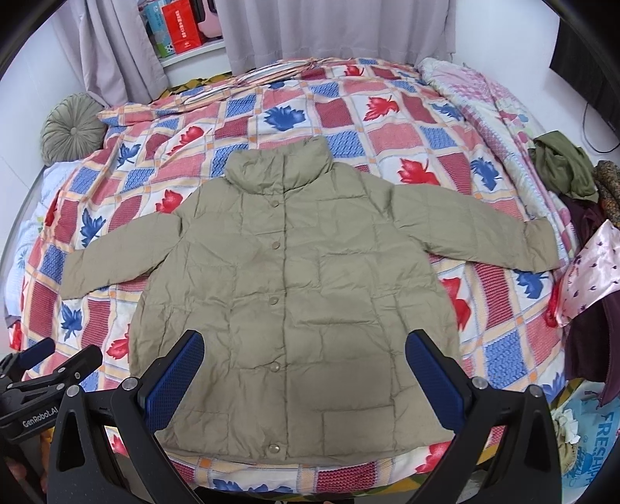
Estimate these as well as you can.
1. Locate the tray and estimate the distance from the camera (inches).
I can't tell, because I don't see any tray.
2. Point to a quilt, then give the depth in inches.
[387, 128], 21.6 inches
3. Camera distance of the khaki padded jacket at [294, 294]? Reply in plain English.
The khaki padded jacket at [294, 294] sits about 15.2 inches away.
